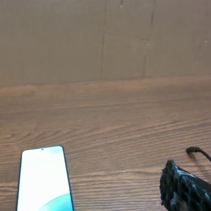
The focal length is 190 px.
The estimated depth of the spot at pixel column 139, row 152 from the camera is 362 mm.
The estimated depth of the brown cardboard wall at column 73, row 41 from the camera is 567 mm.
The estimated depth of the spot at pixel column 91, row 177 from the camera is 301 mm.
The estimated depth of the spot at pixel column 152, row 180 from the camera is 309 mm.
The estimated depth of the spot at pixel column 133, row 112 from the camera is 479 mm.
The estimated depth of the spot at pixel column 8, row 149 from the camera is 337 mm.
